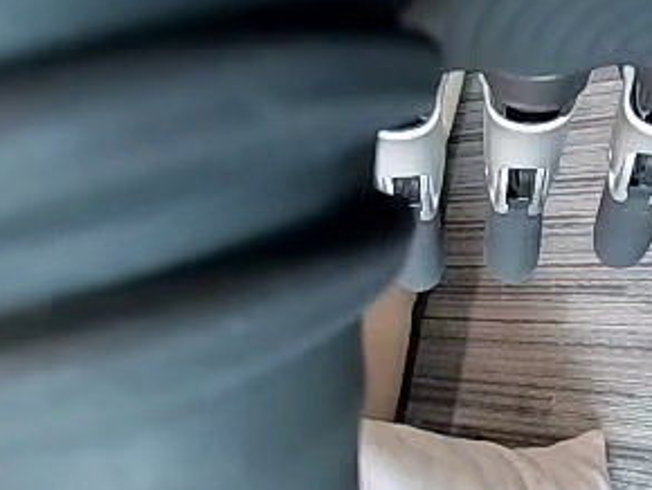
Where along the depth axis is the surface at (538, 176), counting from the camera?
0.156m
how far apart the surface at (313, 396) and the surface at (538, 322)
0.623m
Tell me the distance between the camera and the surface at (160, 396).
0.057m
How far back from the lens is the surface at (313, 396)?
0.065m
